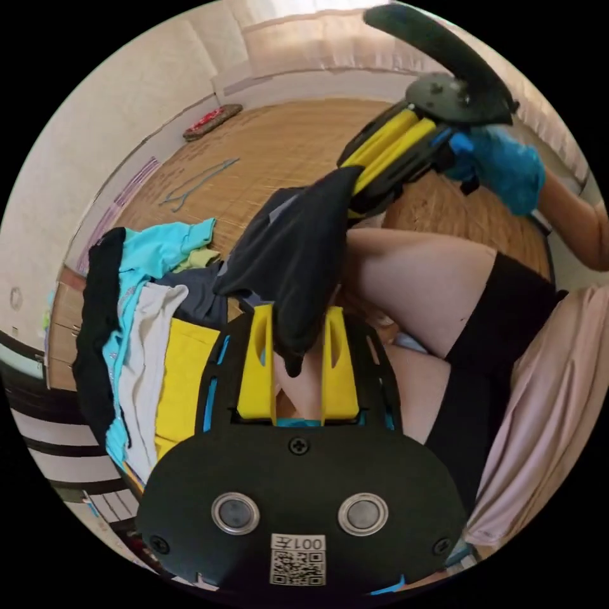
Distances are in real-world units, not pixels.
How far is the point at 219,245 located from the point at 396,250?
338 millimetres

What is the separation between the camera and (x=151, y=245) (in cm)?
35.3

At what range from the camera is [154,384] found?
0.237 meters

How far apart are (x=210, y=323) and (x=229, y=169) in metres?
0.574

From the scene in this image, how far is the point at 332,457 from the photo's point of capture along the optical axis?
4.3 centimetres

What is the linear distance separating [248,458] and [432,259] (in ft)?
0.855

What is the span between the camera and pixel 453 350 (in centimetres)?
17.9

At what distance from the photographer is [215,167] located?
53.2 centimetres

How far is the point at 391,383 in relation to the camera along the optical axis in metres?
0.071

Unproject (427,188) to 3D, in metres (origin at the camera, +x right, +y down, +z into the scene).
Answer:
(0.817, -0.820, 0.881)

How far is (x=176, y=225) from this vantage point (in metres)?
0.372

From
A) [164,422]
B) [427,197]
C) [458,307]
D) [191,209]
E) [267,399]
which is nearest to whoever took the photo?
[267,399]

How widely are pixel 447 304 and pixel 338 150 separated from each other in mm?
504

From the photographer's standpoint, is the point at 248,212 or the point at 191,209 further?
the point at 191,209

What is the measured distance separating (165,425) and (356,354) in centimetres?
36.4

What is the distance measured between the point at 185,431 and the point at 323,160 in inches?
26.89

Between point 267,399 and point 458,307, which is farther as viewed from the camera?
point 458,307

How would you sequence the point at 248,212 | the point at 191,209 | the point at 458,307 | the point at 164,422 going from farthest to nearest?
the point at 191,209 > the point at 248,212 > the point at 164,422 > the point at 458,307

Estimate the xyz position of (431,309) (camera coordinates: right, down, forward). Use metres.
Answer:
(0.158, 0.000, 0.194)

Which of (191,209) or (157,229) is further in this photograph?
(191,209)

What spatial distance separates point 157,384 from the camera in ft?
0.782

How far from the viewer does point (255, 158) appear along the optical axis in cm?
47.0

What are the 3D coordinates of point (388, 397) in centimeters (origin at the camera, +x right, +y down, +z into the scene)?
(3.5, 3.7, 6.6)
